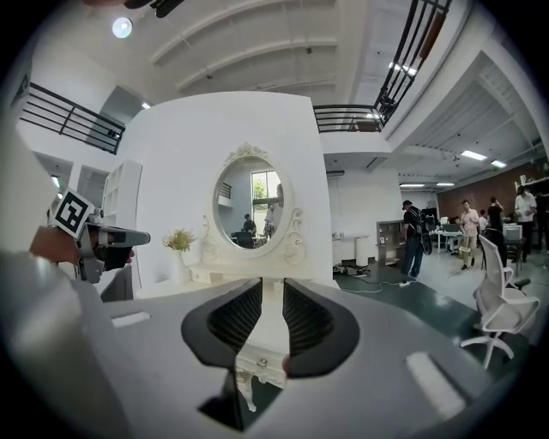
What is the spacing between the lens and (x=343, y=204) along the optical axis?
3.184m

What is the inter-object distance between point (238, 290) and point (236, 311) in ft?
0.050

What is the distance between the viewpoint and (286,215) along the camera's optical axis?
2.263 ft

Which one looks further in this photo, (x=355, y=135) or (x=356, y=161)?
(x=356, y=161)

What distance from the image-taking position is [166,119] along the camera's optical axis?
1122 mm

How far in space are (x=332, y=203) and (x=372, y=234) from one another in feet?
4.560

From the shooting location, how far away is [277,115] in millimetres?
774

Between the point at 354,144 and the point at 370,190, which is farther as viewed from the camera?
the point at 370,190

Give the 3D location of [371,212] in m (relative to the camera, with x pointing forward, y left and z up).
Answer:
(2.975, -2.615, 0.095)

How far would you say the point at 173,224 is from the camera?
89.5cm

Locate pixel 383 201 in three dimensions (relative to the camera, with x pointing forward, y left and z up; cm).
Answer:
(287.8, -300.9, 37.5)

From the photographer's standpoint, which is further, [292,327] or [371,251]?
[371,251]

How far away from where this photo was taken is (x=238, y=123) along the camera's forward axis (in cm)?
81.7

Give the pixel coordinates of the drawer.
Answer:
(262, 363)

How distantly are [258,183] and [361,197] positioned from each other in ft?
11.028

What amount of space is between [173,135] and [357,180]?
3.912 m

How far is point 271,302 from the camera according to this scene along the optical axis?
0.490 meters

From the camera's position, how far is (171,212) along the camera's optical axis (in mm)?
918
